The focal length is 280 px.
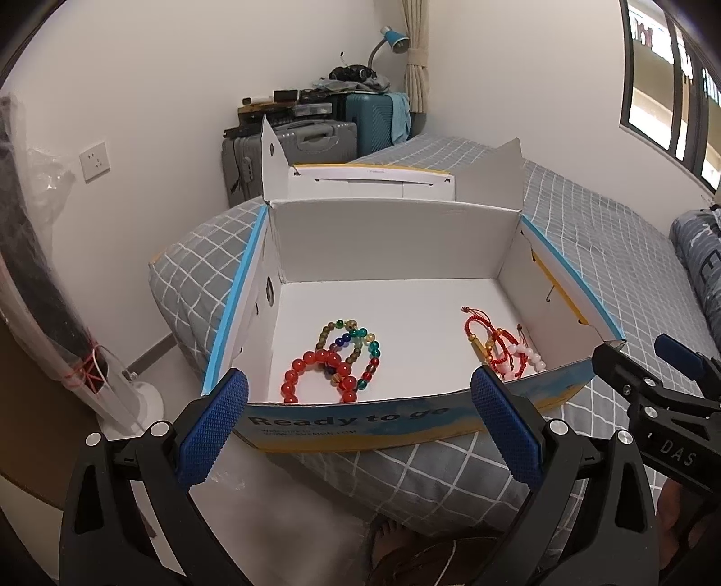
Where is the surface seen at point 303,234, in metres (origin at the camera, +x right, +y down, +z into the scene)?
(-0.066, -0.074, 0.322)

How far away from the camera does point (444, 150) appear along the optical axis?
1012 mm

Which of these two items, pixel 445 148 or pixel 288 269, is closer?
pixel 288 269

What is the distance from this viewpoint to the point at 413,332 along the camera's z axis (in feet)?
1.04

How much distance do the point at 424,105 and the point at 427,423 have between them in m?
1.36

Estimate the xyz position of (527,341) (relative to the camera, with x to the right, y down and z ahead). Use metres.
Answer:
(0.219, 0.058, 0.312)

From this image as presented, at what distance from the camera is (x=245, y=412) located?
0.14m

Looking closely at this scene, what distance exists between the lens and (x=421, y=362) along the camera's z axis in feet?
0.94

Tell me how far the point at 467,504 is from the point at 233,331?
256 mm

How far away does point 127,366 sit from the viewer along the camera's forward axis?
0.75 meters

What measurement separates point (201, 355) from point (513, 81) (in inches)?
58.57

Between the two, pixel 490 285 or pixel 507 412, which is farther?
pixel 490 285

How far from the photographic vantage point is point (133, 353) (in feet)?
2.51

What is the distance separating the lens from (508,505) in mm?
176

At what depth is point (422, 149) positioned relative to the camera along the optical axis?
3.310ft

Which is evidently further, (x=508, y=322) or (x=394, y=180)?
(x=394, y=180)

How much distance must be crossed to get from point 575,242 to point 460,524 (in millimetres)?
731
